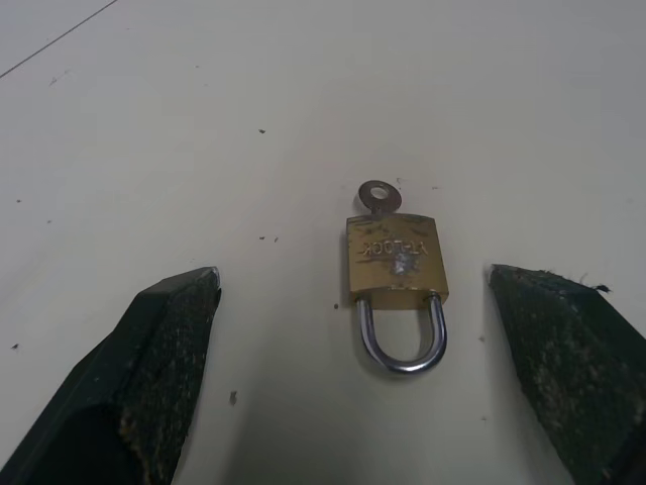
[request] Camera-to-surface at x=318, y=469 range in cm? Roughly is fine.
[reply] 8 centimetres
[request] Locate the key and estimate the distance from the camera (cm).
[reply] x=378, y=196, 12 centimetres
[request] Point to a padlock, then give the depth in cm.
[reply] x=397, y=264, 9 centimetres
